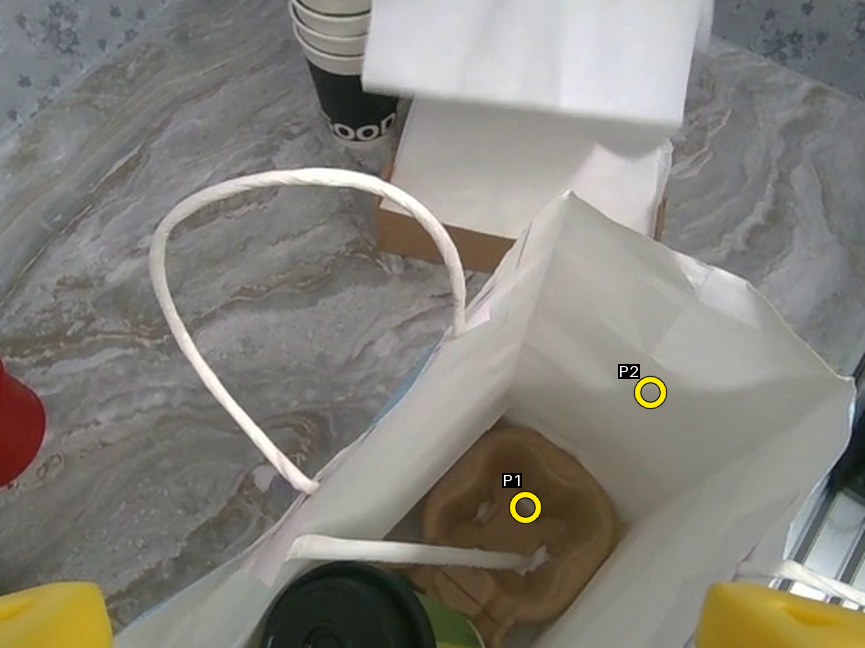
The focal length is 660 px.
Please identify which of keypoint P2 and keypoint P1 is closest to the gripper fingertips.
keypoint P2
